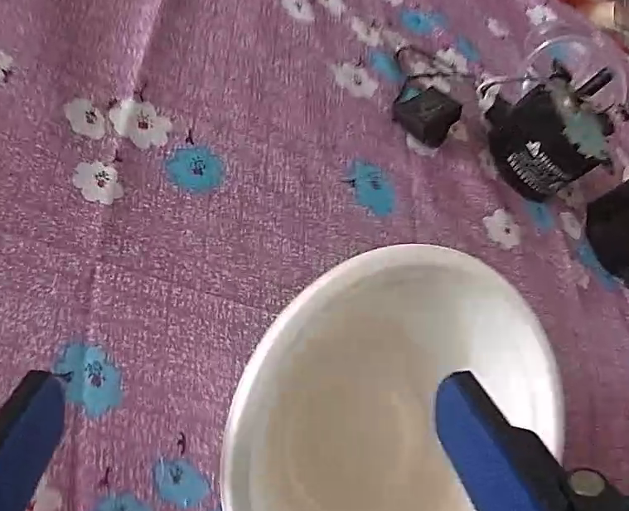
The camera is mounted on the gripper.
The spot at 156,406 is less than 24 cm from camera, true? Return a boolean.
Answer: true
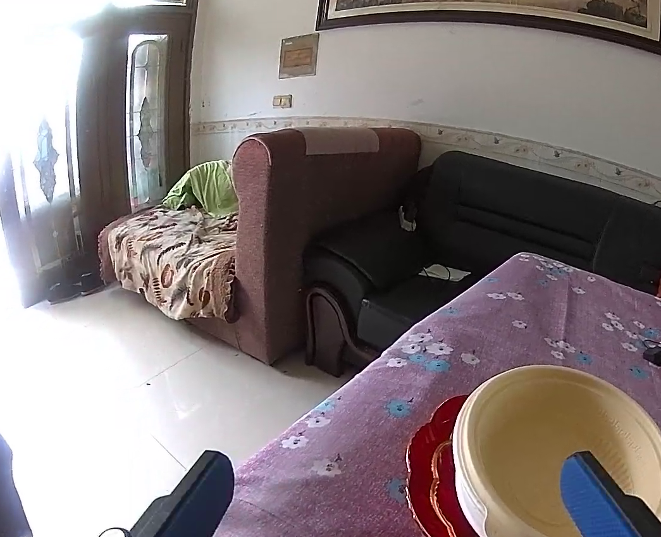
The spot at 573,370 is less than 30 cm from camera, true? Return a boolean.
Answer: true
